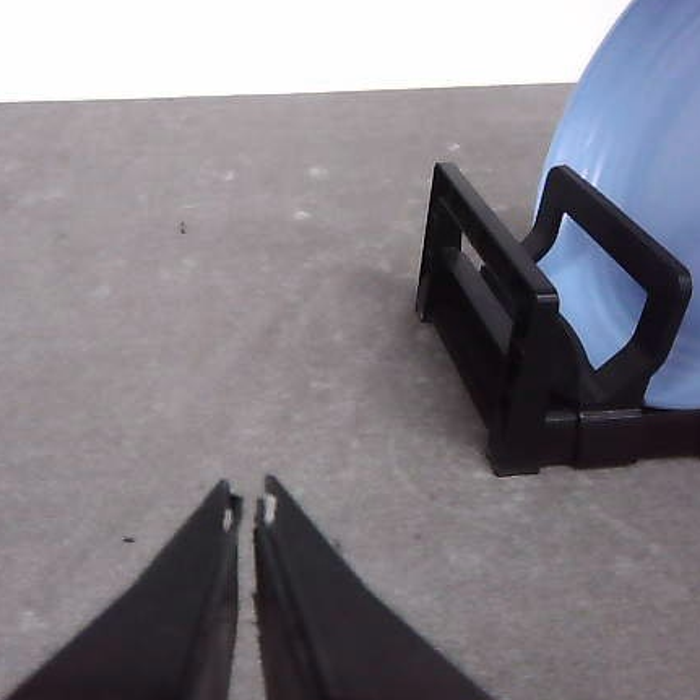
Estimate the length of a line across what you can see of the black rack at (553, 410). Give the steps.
True span: about 13.0 cm
Opposite edges: (565, 168), (589, 467)
Apparent span = sqrt((589 - 565)^2 + (467 - 168)^2) = 300 px
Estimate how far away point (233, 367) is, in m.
0.340
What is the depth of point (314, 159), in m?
0.555
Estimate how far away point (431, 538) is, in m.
0.256
